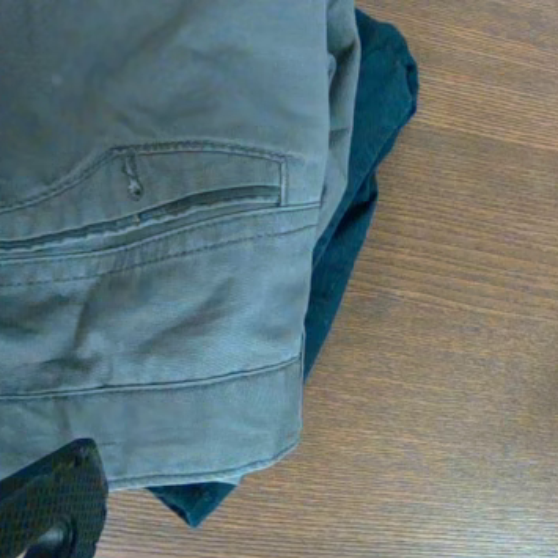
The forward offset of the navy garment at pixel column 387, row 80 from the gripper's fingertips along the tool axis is 0.200 meters.
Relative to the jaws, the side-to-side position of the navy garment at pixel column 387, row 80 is 0.016 meters right.
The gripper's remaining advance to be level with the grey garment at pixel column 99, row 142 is 0.123 meters.
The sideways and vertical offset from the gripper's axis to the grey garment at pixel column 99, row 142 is 0.095 meters left and 0.036 meters up.
